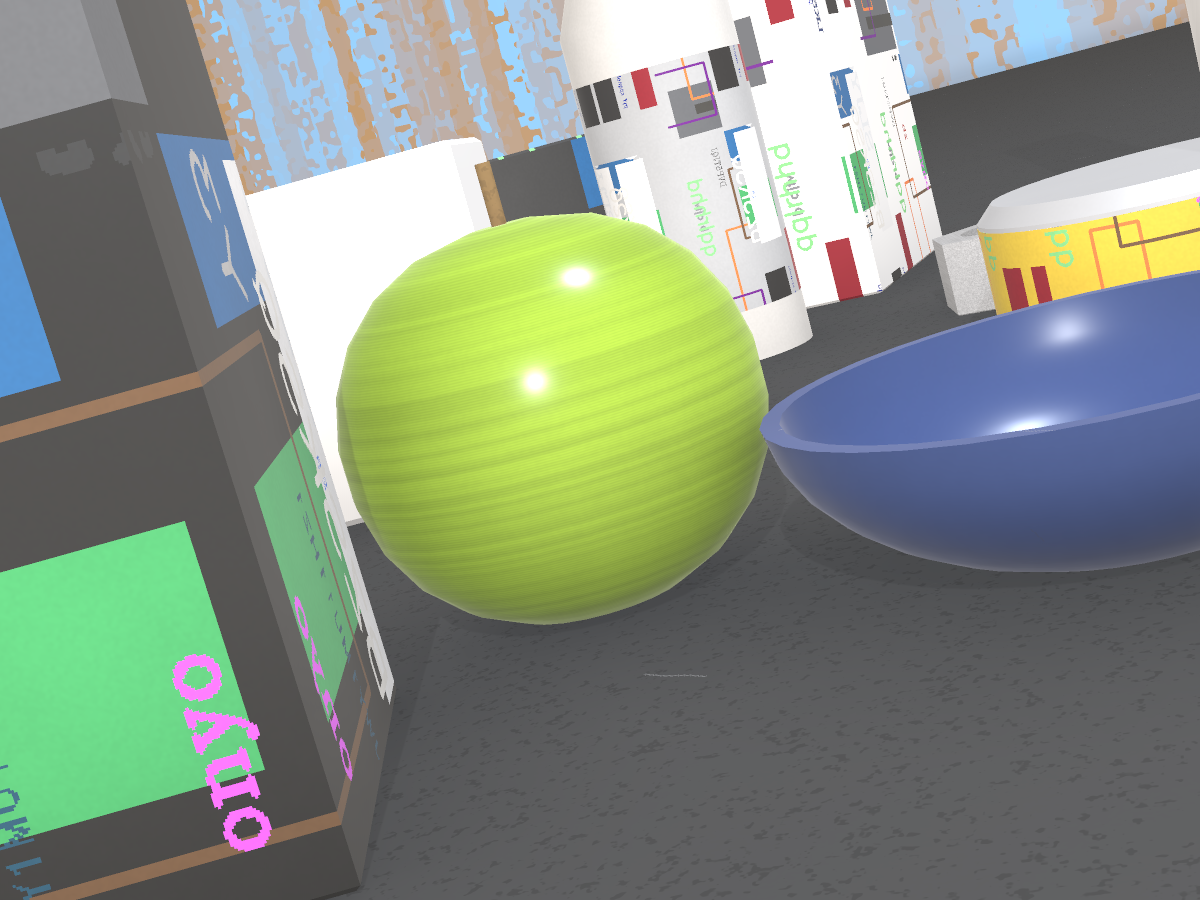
Depth estimate for the point at [899, 87], please. Measure in inches.
approximately 25 inches
What's the depth to the point at [798, 339]? Measure in inches.
approximately 20 inches
The point at [548, 434] closer than the point at [301, 629]? True or false?
false
The point at [334, 466] — depth? Measure in inches.
approximately 16 inches
How far is the point at [928, 549] from me, looking through this camera? Measure in inches.
approximately 9 inches
